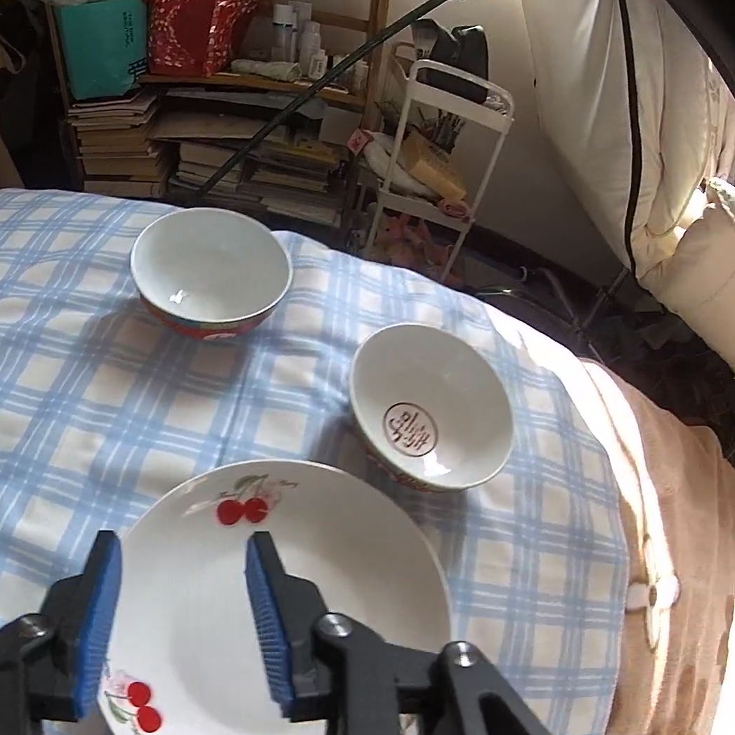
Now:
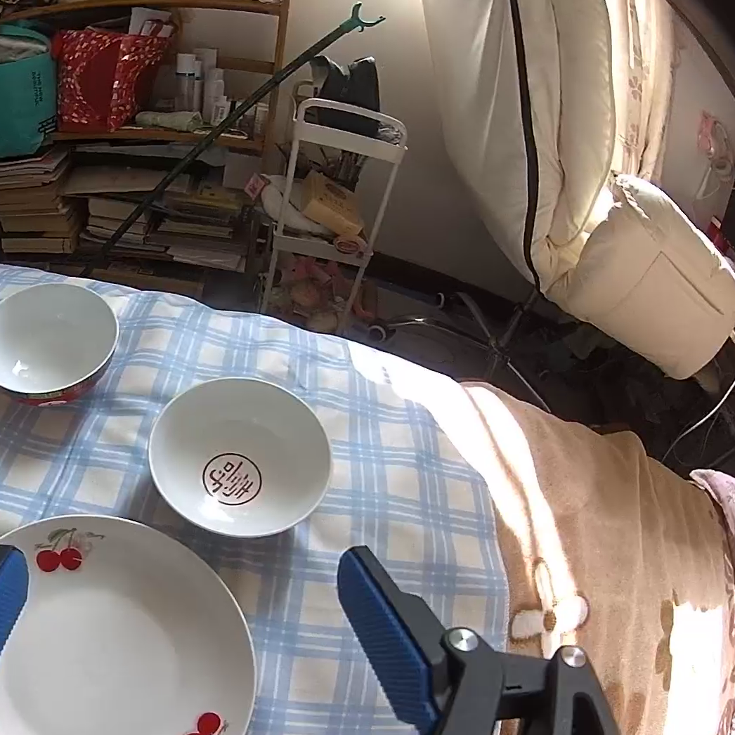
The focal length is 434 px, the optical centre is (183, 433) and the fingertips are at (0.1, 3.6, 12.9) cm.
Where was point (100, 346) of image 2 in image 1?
[271, 278]
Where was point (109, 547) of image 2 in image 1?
[301, 496]
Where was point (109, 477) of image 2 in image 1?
[291, 420]
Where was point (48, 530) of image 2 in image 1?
[236, 476]
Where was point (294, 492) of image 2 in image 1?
[473, 446]
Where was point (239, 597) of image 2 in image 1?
[434, 554]
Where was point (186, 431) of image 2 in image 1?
[374, 375]
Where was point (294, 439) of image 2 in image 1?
[473, 393]
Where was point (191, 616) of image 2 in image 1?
[386, 574]
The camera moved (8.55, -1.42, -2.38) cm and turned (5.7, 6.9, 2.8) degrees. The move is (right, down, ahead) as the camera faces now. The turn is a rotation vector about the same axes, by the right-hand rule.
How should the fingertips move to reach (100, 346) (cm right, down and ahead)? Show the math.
In image 1: (271, 278)
Lens distortion: small
Corrected for the turn = (271, 278) rotated by (-5.7, -6.9, -2.8) degrees = (210, 325)
Parallax in x = 210 - 100 = 110 px
Pixels from centre = 210 - 183 = 27 px
Depth = (focal length * move right - pixels from centre * move ahead) / parallax = (434 * 8.55 - 27 * (-2.38)) / 110 = (3710.7 - (-64.26)) / 110 = 3774.96 / 110 = 34.3 cm
Right of the camera ≈ -6.7 cm
Down from the camera ≈ -7.1 cm
From the fingertips = (right, down, depth) - fingertips = (-6.7, -7.1, 34.3) - (0.1, 3.6, 12.9) = (-6.8, -10.7, 21.4) cm
Between the fingers? no
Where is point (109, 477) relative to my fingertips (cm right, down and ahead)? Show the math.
In image 1: (291, 420)
Lens distortion: small
Corrected for the turn = (291, 420) rotated by (-5.7, -6.9, -2.8) degrees = (237, 459)
Parallax in x = 237 - 109 = 128 px
Pixels from centre = 237 - 183 = 54 px
Depth = (focal length * move right - pixels from centre * move ahead) / parallax = (434 * 8.55 - 54 * (-2.38)) / 128 = (3710.7 - (-128.52)) / 128 = 3839.22 / 128 = 30.0 cm
Right of the camera = (x - centre x) * depth / focal length = (109 - 183) * 30.0 / 434 = -5.1 cm
Down from the camera = (y - centre y) * depth / focal length = (477 - 433) * 30.0 / 434 = 3.0 cm
From the fingertips = (right, down, depth) - fingertips = (-5.1, 3.0, 30.0) - (0.1, 3.6, 12.9) = (-5.2, -0.6, 17.1) cm
Between the fingers? no
